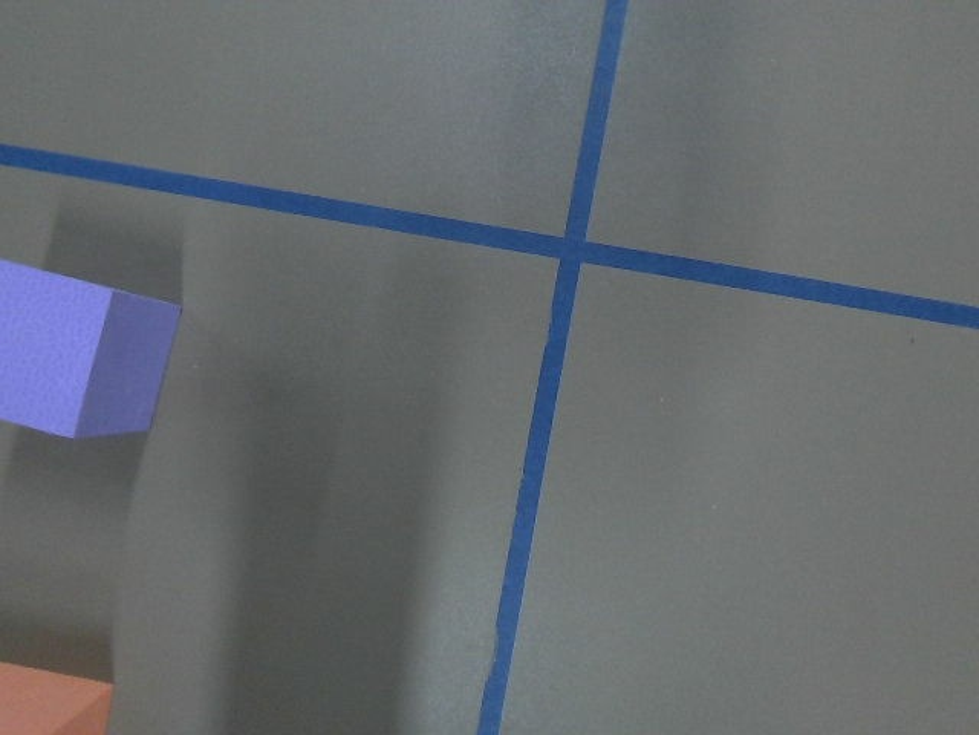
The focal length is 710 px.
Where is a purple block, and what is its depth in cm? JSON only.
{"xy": [83, 345], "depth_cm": 27.4}
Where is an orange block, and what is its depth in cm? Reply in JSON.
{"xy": [42, 703], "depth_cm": 30.4}
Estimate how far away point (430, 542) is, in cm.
33.2
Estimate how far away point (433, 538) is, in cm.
33.2
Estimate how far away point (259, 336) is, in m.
0.335
